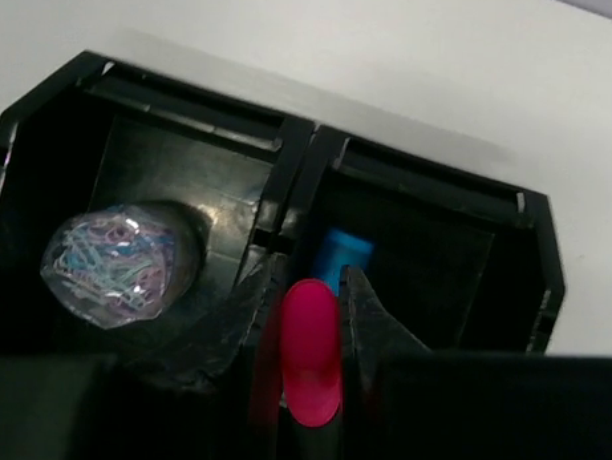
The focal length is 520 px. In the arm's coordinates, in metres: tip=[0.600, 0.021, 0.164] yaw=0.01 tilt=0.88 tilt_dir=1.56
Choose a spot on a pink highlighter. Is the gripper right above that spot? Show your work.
Pink highlighter: at (312, 376)
Where the gripper would land: (313, 274)
Error right in the picture ≈ 0.001 m
Error up in the picture ≈ -0.023 m
Picture right, in the arm's axes = (cos(yaw), sin(yaw)) = (cos(0.01), sin(0.01)) = (1.000, 0.010)
Picture up, in the arm's axes = (-sin(yaw), cos(yaw)) = (-0.010, 1.000)
Move = error right × picture right + error up × picture up = 0.001 × (1.000, 0.010) + (-0.023) × (-0.010, 1.000) = (0.001, -0.023) m
Goal = tip + move = (0.600, 0.021) + (0.001, -0.023) = (0.601, -0.002) m
Distance to move = √(0.001² + (-0.023)²) = 0.023 m
Lined up (within 0.02 m)? 0.023 ≥ 0.02, so no
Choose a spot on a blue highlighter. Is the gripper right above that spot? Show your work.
Blue highlighter: at (341, 247)
Where the gripper would land: (313, 274)
Error right in the picture ≈ 0.013 m
Error up in the picture ≈ 0.000 m
Picture right, in the arm's axes = (cos(yaw), sin(yaw)) = (cos(0.01), sin(0.01)) = (1.000, 0.010)
Picture up, in the arm's axes = (-sin(yaw), cos(yaw)) = (-0.010, 1.000)
Move = error right × picture right + error up × picture up = 0.013 × (1.000, 0.010) + 0.000 × (-0.010, 1.000) = (0.013, 0.000) m
Goal = tip + move = (0.600, 0.021) + (0.013, 0.000) = (0.613, 0.021) m
Distance to move = √(0.013² + 0.000²) = 0.013 m
Lined up (within 0.02 m)? 0.013 < 0.02, so yes
